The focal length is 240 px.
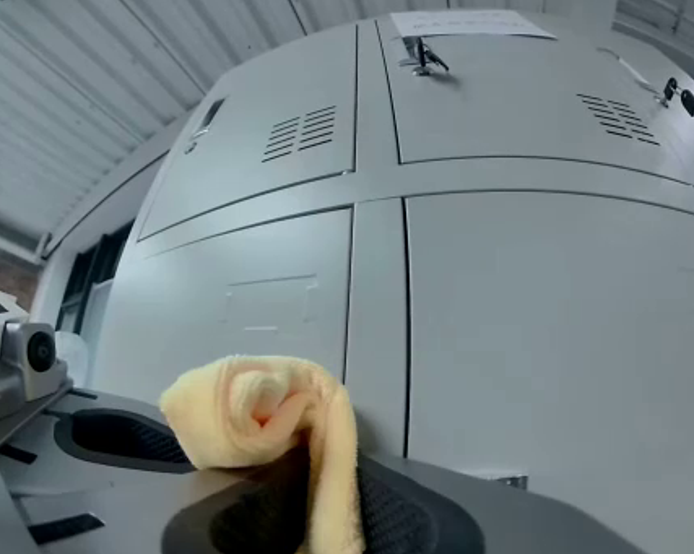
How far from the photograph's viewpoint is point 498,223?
0.13 metres

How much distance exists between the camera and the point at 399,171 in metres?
0.16

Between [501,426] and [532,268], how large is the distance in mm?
77

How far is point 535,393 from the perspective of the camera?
8.7 cm

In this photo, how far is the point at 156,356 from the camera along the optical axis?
6.06 inches

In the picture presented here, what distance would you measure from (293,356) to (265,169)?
164 millimetres

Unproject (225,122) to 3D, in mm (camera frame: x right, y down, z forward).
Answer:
(-154, -211, 288)

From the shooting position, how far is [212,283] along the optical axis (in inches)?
6.53

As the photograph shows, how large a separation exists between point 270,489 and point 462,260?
5.20 inches

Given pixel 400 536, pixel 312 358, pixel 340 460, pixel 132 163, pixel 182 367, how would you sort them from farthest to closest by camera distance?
1. pixel 132 163
2. pixel 182 367
3. pixel 312 358
4. pixel 340 460
5. pixel 400 536

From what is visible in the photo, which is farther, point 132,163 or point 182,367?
point 132,163

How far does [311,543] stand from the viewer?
0.202 feet

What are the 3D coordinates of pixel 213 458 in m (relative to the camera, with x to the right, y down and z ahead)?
(-0.048, 0.064, 0.065)

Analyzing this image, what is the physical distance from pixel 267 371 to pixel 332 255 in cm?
7.9

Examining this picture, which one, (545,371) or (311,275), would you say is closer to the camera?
(545,371)

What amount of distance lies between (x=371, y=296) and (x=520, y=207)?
0.10 m

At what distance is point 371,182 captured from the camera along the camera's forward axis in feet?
0.53

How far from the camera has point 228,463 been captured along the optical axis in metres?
0.07

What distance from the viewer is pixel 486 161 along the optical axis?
147 millimetres

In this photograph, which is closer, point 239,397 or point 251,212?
point 239,397

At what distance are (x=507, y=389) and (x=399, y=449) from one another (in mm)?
56

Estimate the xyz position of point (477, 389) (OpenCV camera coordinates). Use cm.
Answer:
(5.9, 4.7, 9.6)

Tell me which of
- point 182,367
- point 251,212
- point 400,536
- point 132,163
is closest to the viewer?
point 400,536
